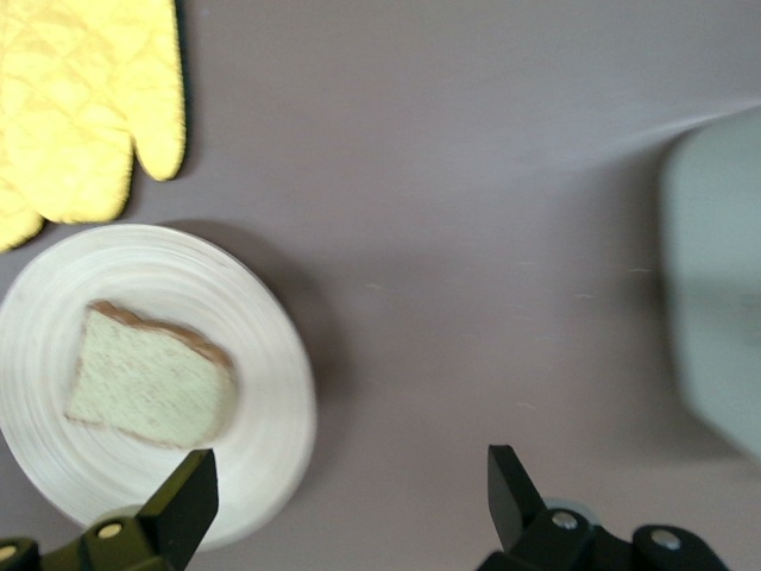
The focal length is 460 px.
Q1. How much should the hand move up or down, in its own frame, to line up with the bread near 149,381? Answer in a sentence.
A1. The up/down move of the end effector in its own frame that lines it up with the bread near 149,381 is 4.9 cm down.

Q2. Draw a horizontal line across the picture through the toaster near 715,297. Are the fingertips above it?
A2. No.

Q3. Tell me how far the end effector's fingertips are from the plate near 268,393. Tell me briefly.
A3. 24.7 cm.

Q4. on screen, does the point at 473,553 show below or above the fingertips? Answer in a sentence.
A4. In the photo, the point at 473,553 is below the fingertips.

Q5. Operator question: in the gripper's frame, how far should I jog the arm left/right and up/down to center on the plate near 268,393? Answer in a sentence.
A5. The alignment correction needed for the plate near 268,393 in the tool frame is 8.6 cm left and 5.7 cm down.

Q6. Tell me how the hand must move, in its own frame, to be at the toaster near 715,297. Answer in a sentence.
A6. The gripper should go 25.0 cm right, 3.3 cm up and 16.5 cm forward.

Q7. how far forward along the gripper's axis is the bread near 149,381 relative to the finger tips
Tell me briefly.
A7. 23.1 cm from the fingertips.

